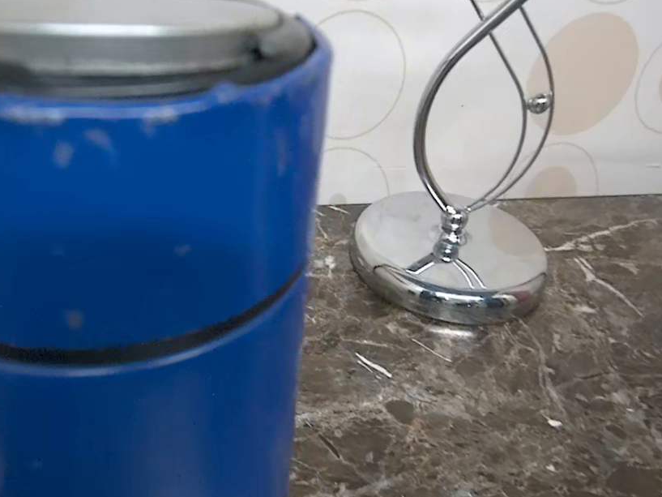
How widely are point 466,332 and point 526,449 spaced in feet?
0.290

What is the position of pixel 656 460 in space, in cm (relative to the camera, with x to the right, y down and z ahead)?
(17.0, 10.6, 30.8)

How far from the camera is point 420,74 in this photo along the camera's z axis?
19.74 inches

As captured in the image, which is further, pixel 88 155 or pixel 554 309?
pixel 554 309

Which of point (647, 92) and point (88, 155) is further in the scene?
point (647, 92)

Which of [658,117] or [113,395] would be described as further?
[658,117]

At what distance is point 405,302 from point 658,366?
0.524ft

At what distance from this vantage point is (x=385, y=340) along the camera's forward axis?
0.358 metres

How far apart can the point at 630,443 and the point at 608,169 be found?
13.87 inches

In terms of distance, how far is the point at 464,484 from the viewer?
28.0 centimetres

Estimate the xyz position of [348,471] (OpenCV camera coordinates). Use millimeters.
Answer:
(7, 107, 278)

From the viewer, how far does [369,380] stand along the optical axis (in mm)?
329

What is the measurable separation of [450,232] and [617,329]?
126 mm

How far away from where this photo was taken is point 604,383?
0.350 m

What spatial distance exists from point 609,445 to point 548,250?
0.188 m

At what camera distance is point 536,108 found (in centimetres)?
38.0

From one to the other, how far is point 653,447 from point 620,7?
14.40 inches

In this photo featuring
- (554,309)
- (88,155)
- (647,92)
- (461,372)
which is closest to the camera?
(88,155)

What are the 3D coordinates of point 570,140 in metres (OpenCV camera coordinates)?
(0.231, -0.099, 0.571)

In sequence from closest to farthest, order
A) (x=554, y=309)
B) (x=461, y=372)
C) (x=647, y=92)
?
(x=461, y=372)
(x=554, y=309)
(x=647, y=92)

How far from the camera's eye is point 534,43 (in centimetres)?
51.2

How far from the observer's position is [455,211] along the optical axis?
417 mm

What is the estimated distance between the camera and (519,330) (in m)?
0.383
